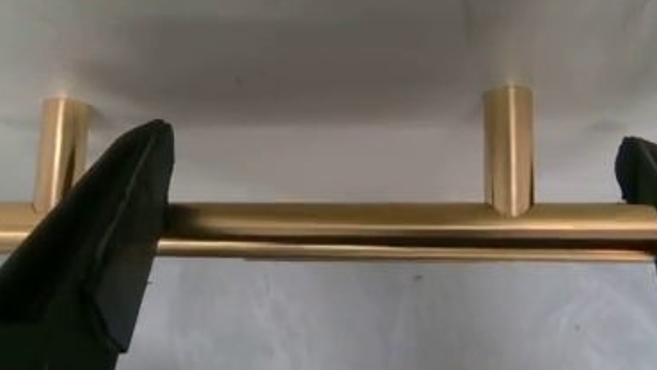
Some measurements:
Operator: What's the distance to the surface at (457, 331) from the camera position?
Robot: Estimated at 0.50 m.
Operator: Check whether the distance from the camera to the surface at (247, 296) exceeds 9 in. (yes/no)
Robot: yes
